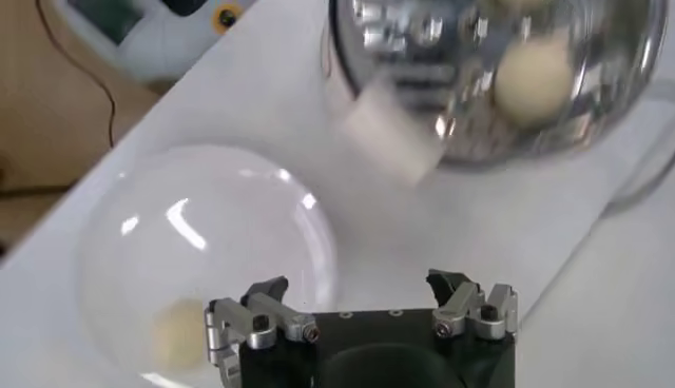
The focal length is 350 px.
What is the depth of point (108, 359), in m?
0.418
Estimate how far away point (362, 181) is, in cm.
48.5
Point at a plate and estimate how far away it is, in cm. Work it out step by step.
Pixel: (207, 222)
Edges: (91, 337), (302, 187)
Span in pixels = sqrt((302 - 91)^2 + (337 - 187)^2) = 259 px
Real span: about 31.2 cm
Distance from the camera = focal length * real span / span in pixels = 350 * 31.2 / 259 = 42.2 cm
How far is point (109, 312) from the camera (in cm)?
41.8
